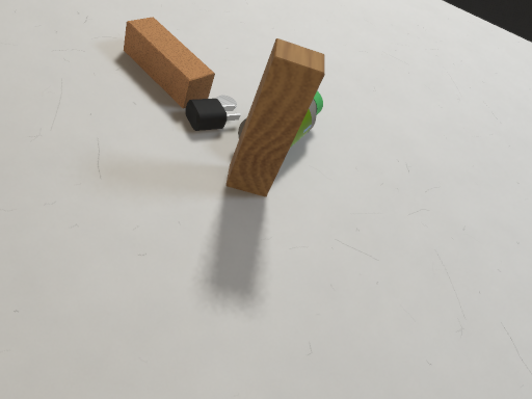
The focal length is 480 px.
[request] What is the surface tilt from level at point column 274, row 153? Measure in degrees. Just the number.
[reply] 90
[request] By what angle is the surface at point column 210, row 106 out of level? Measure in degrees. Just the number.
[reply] 0
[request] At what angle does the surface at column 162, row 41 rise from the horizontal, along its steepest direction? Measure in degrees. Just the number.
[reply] 0
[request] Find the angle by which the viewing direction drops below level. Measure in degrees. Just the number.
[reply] 45
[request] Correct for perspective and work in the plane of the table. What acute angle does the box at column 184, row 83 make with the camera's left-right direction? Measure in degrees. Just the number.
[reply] 45
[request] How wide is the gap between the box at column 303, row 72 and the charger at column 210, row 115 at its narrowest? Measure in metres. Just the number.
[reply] 0.041
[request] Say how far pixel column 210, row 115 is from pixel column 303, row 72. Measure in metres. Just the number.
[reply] 0.129
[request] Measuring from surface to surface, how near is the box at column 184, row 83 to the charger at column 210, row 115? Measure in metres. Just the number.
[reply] 0.005
